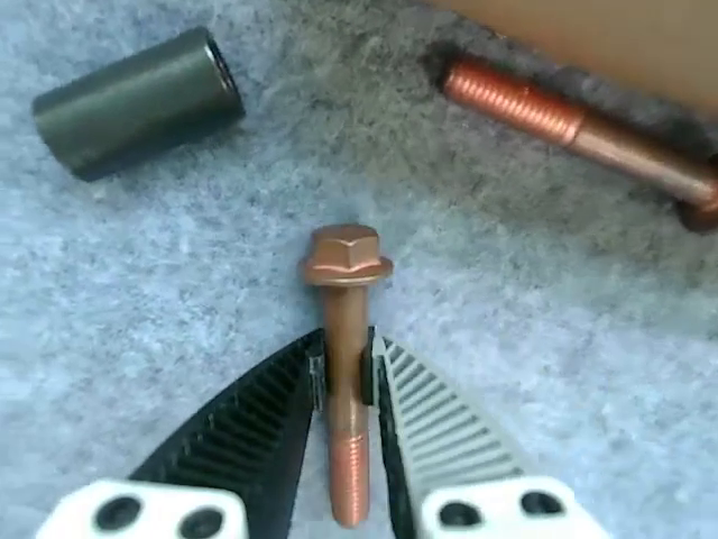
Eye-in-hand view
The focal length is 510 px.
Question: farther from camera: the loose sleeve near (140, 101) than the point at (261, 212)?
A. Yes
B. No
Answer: B

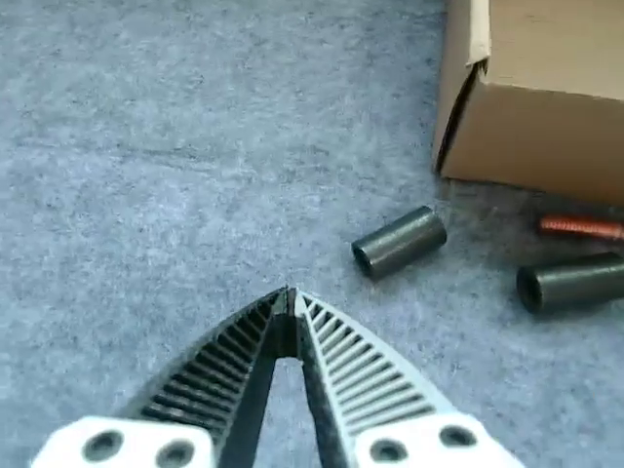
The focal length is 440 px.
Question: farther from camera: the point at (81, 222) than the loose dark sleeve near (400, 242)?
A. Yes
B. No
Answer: A

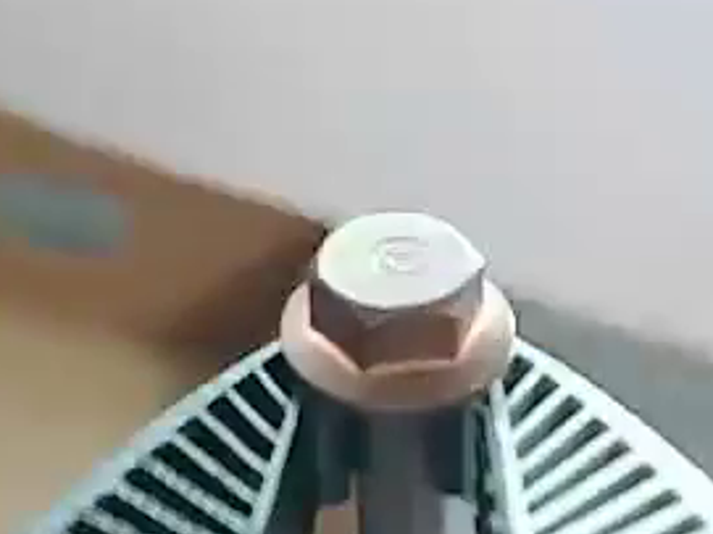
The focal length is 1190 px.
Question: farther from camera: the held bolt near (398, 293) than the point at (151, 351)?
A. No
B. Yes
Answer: A

